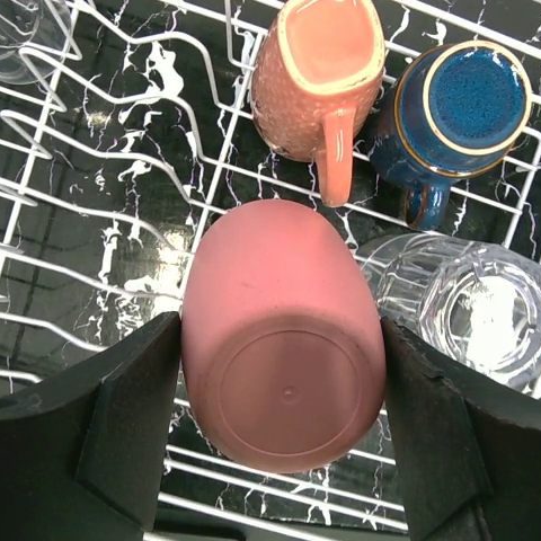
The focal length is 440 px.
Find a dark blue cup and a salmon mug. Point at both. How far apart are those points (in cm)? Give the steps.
Dark blue cup: pixel (452, 115), depth ≈ 19.2 cm
Salmon mug: pixel (320, 61), depth ≈ 17.9 cm
Gap across the image ≈ 6.1 cm
Depth gap = 19.2 − 17.9 = 1.3 cm
Distance = √(gap across the image² + depth gap²) = √(6.1² + 1.3²) = 6.2 cm
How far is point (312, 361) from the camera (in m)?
0.114
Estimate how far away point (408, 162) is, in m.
0.218
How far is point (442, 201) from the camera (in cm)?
23.1
